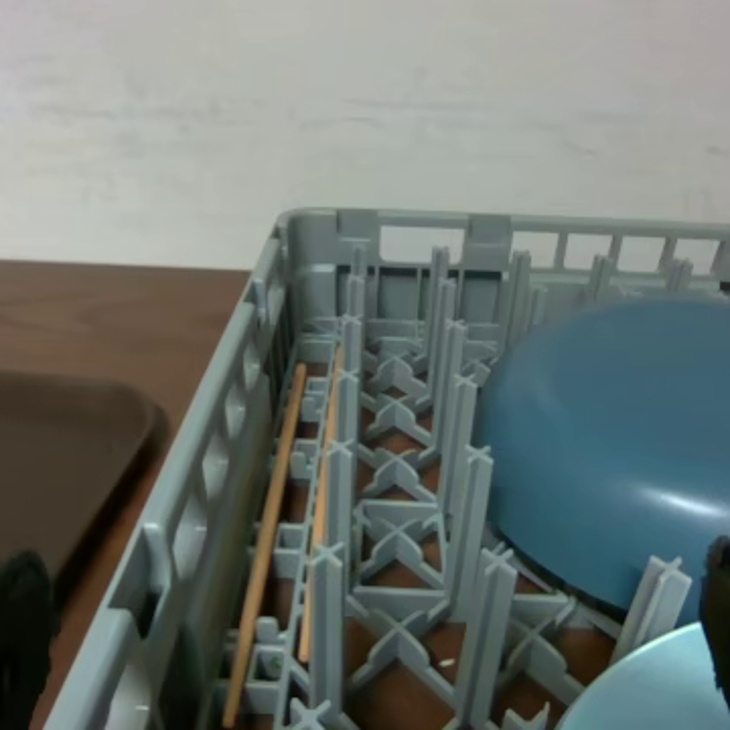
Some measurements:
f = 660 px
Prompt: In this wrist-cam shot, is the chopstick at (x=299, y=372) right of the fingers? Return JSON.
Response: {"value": false}

